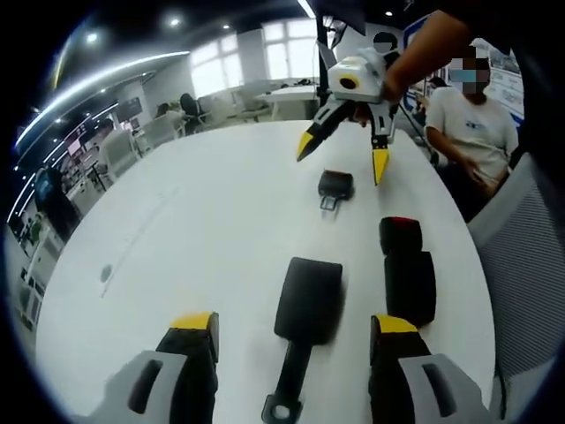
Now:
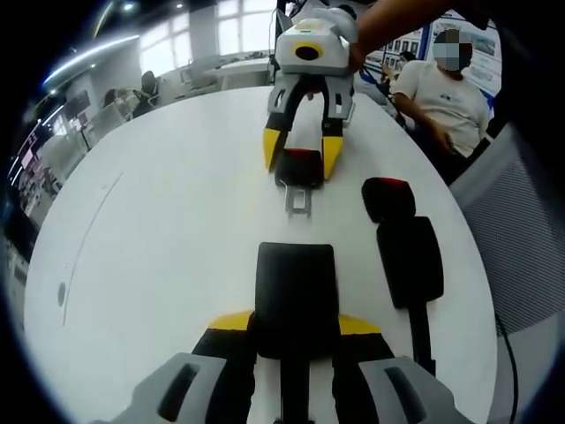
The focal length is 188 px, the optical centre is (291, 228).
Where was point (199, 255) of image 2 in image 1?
[242, 264]
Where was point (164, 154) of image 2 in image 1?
[218, 177]
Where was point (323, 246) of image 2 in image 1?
[334, 267]
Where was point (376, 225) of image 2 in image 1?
[384, 256]
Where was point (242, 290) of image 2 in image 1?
[270, 294]
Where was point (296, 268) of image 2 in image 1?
[310, 281]
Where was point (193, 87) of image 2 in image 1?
[245, 109]
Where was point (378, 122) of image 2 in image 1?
[410, 159]
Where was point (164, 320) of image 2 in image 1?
[204, 307]
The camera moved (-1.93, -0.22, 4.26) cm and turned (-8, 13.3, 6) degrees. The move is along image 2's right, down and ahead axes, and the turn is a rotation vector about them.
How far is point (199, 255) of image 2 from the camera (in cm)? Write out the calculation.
In image 1: (242, 264)
Lens distortion: too large to triangulate
Depth: about 14.6 cm
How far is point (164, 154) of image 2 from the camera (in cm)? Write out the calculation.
In image 1: (218, 177)
Lens distortion: too large to triangulate
Depth: about 25.0 cm
